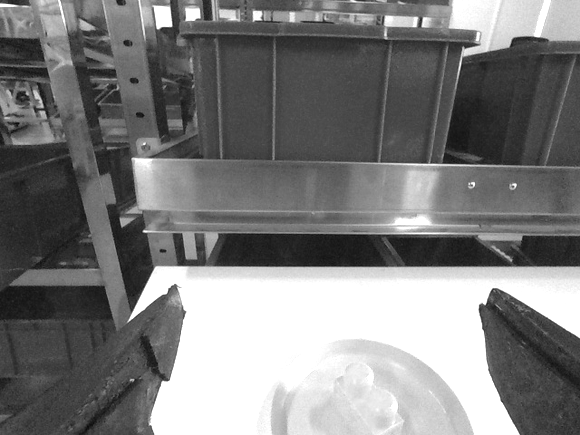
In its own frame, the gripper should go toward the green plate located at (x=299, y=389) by 0.003 m to the left and 0.260 m down.
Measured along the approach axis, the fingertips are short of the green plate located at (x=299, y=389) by 0.157 m.
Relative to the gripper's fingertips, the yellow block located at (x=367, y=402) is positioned 0.054 m to the right, 0.217 m down and 0.113 m forward.
